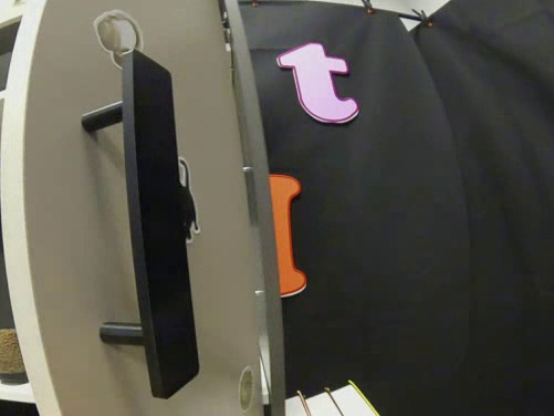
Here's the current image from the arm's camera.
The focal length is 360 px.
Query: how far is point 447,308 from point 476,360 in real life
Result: around 20.1 centimetres
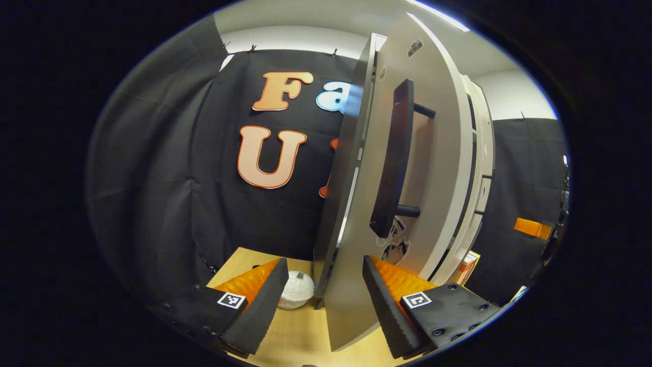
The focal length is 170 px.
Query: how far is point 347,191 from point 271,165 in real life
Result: around 50.9 centimetres
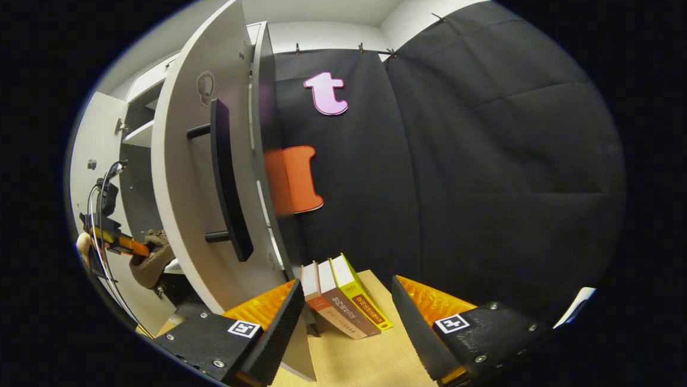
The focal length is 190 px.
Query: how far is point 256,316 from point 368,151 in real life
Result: around 85.1 centimetres
